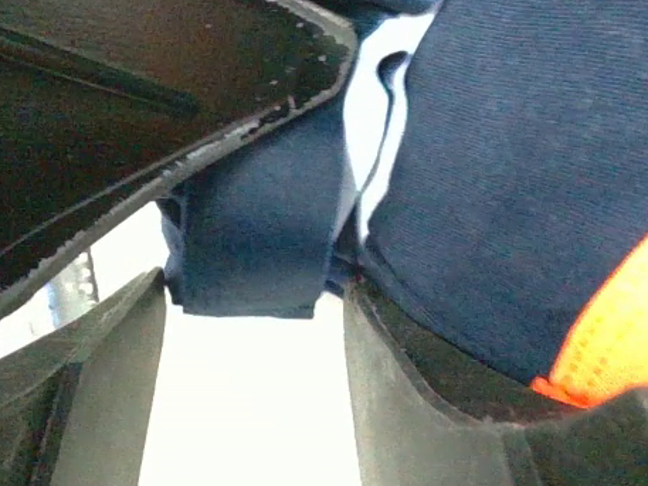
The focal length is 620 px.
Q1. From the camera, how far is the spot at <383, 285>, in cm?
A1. about 13 cm

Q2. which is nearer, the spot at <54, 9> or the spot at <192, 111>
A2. the spot at <54, 9>

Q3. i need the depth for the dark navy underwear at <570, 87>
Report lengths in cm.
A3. about 9 cm

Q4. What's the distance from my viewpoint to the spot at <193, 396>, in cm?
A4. about 26 cm

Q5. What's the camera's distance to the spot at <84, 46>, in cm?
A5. about 8 cm

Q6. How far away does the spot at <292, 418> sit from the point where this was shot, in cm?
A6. about 20 cm

